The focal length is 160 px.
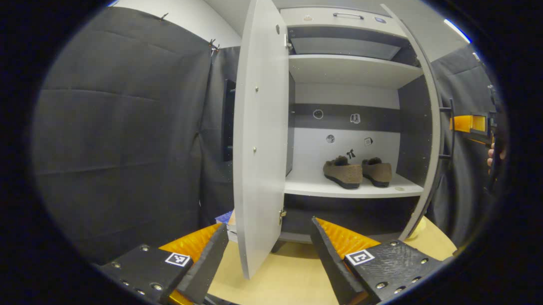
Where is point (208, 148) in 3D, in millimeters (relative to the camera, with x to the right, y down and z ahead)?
(-451, -32, 1070)

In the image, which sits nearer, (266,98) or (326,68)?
(266,98)

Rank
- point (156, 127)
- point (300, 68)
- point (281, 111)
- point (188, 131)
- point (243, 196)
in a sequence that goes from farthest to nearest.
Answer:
point (188, 131) > point (156, 127) > point (300, 68) > point (281, 111) > point (243, 196)

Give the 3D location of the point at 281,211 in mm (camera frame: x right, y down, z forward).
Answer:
(32, 206, 461)

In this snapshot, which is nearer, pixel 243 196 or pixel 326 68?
pixel 243 196

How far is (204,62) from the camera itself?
103.4cm

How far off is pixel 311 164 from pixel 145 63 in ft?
3.64

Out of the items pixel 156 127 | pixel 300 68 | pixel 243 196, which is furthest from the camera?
pixel 156 127

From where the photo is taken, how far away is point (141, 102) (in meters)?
0.60

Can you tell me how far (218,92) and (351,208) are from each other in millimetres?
1228

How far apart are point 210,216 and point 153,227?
48.2 centimetres

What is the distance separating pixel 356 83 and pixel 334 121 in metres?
0.23

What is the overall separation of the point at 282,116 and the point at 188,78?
0.94 m

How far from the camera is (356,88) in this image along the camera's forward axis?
1.993 ft

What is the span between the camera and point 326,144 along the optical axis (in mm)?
689

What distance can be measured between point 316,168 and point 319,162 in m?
0.03

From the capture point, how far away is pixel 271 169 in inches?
12.87

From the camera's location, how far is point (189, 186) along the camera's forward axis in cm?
97.6

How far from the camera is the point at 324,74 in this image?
54.8 centimetres

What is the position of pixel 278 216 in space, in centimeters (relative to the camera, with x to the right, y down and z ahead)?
(2.2, 21.5, 43.7)

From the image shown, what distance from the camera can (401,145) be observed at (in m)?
0.55

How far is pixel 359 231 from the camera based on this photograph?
49.3 centimetres

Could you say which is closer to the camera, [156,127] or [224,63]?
[156,127]
